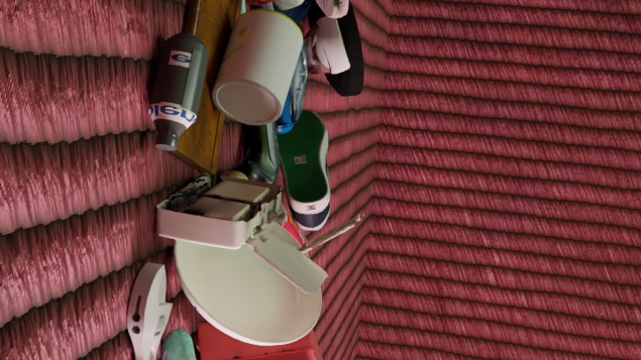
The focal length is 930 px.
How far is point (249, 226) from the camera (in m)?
0.924
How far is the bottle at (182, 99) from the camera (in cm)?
87.0
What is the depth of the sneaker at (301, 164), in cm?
142.2
